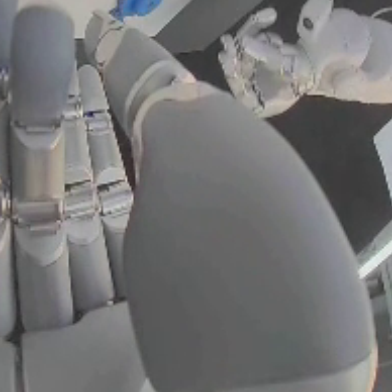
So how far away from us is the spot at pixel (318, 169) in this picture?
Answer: Approx. 1064 millimeters.
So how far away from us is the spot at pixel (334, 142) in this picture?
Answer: Approx. 1041 millimeters.
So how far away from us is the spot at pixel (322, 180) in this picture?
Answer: Approx. 1074 millimeters.
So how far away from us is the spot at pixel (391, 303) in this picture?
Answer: Approx. 2222 millimeters.
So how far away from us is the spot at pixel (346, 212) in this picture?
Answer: Approx. 1107 millimeters.
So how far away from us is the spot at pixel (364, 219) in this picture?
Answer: Approx. 1119 millimeters.
